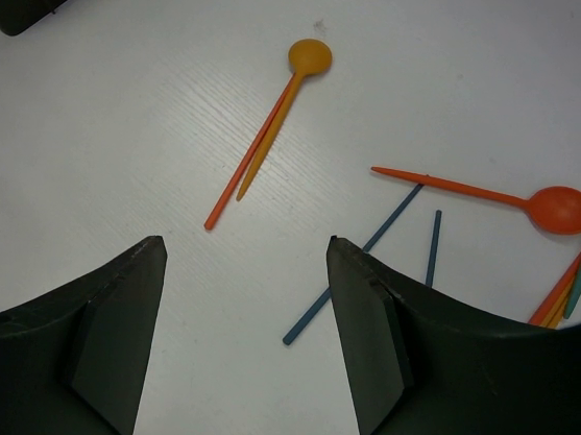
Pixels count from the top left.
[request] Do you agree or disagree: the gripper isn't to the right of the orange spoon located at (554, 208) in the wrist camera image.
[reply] agree
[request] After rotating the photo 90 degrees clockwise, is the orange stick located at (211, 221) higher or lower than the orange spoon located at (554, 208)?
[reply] higher
